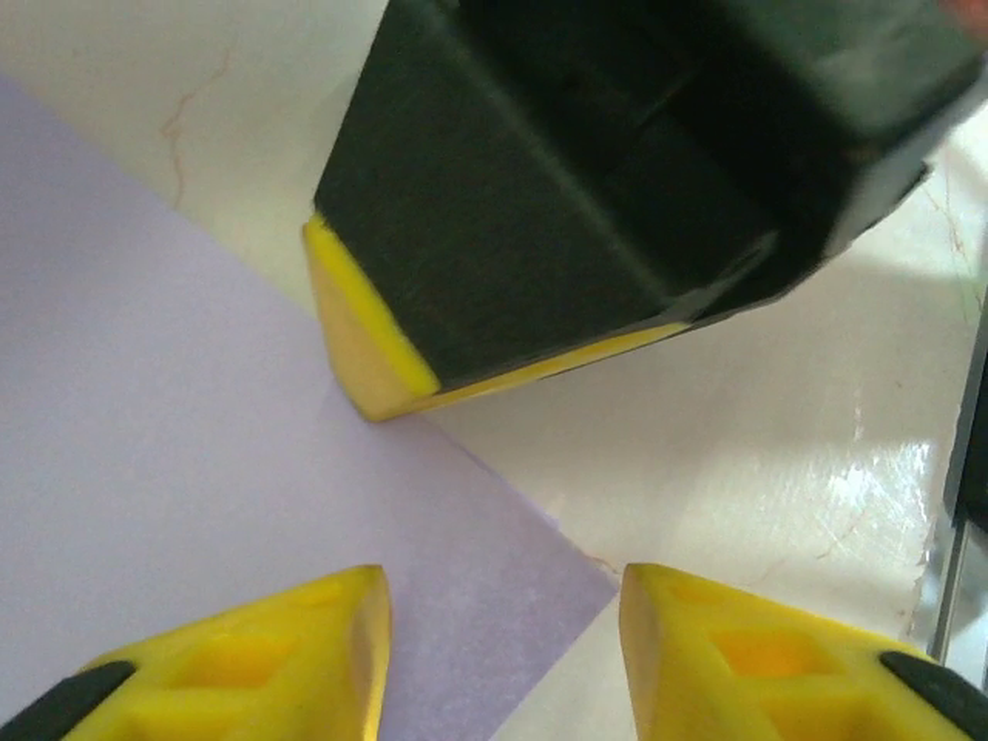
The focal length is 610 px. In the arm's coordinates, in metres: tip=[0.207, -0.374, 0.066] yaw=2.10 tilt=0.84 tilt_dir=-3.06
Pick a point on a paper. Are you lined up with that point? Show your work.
Paper: pixel (190, 466)
Going straight down, the gripper lands at: (408, 580)
Gap right in the picture: about -0.048 m
Gap up in the picture: about 0.023 m
Picture right, in the arm's axes = (cos(yaw), sin(yaw)) = (cos(2.10), sin(2.10)) = (-0.505, 0.863)
Picture up, in the arm's axes = (-sin(yaw), cos(yaw)) = (-0.863, -0.505)
Move = gap right * picture right + gap up * picture up = -0.048 * (-0.505, 0.863) + 0.023 * (-0.863, -0.505) = (0.004, -0.053) m
Goal = tip + move = (0.207, -0.374) + (0.004, -0.053) = (0.211, -0.427) m
Distance to move = sqrt(0.004^2 + (-0.053)^2) = 0.053 m
Lined up (within 0.02 m)? 0.053 >= 0.02, so no
